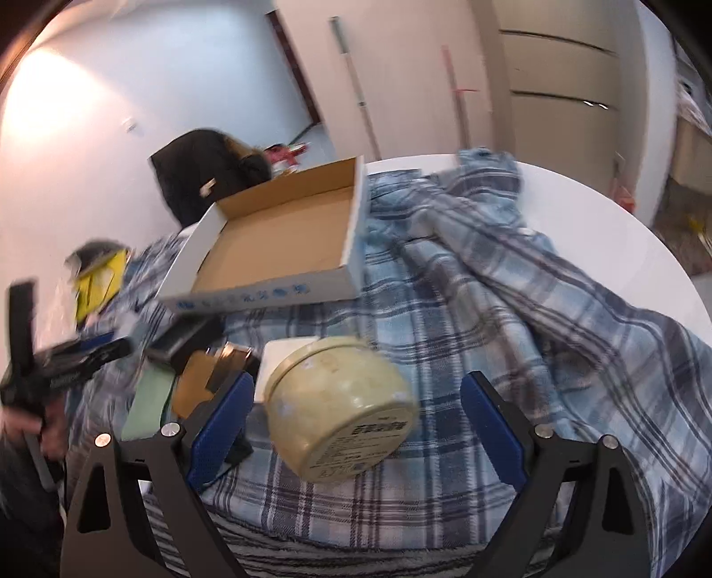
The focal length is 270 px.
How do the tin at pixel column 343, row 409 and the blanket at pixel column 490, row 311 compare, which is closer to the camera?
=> The tin.
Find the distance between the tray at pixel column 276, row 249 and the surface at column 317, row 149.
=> 300.8 cm.
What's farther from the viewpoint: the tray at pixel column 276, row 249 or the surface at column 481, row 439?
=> The tray at pixel column 276, row 249.
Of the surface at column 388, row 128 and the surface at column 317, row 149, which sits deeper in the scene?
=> The surface at column 317, row 149.
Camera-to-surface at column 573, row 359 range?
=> 11.4 cm.
